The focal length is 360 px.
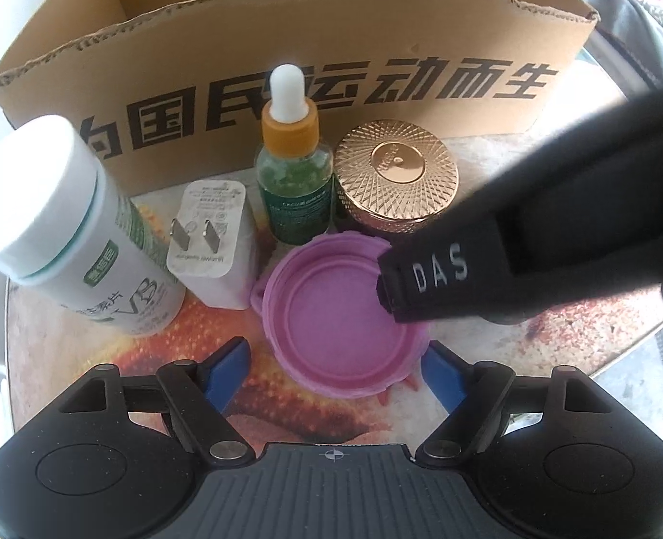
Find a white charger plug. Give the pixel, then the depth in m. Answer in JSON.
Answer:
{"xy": [210, 247], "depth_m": 0.135}

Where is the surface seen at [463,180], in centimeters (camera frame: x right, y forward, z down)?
(8.9, 22.8, -5.9)

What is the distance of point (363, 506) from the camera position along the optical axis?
0.049 meters

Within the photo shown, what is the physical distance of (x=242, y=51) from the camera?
120mm

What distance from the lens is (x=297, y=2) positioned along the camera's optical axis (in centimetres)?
10.3

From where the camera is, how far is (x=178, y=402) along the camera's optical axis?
0.077 meters

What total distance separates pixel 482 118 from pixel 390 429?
18.8 cm

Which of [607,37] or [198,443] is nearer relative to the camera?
[198,443]

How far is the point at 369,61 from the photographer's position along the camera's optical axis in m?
0.140

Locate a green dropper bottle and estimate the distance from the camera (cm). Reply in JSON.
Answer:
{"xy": [294, 175], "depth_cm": 13.9}

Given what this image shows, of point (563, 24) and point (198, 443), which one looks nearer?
point (198, 443)

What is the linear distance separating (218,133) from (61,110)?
0.079 metres

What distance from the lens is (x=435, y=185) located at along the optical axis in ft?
0.514

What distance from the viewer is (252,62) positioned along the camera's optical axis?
0.415 feet

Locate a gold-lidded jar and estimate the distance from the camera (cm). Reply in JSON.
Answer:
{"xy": [397, 175], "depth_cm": 15.7}

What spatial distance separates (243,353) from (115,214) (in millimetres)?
67

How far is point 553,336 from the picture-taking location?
0.197 meters

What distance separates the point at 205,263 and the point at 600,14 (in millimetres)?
585

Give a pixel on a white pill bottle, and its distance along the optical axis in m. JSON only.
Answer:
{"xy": [60, 228], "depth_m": 0.083}

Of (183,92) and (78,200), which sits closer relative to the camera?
(78,200)

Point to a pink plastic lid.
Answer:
(344, 314)

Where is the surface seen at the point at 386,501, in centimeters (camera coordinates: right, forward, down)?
(0.9, 5.0, 3.8)
